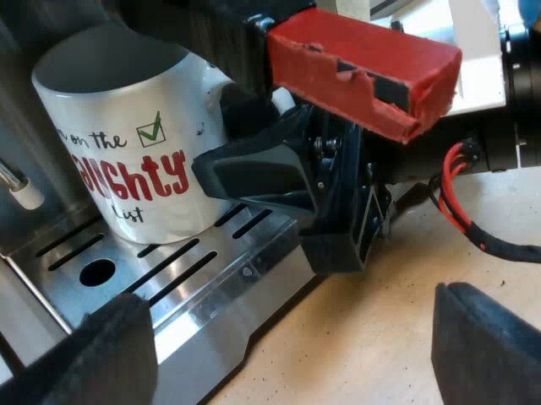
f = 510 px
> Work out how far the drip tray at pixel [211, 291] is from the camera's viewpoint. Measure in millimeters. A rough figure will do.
253
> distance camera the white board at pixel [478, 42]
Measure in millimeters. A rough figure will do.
180
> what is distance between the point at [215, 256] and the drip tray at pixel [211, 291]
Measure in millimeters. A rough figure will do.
22
